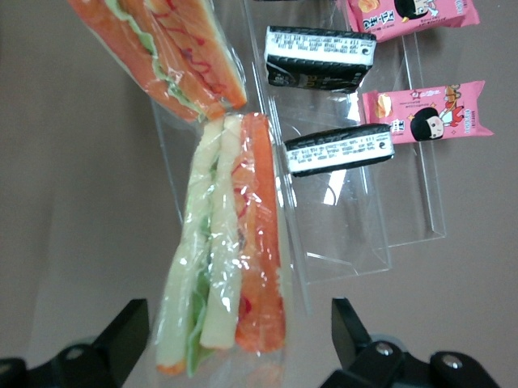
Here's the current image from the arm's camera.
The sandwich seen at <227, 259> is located 1.3 inches from the end effector's fingertips.
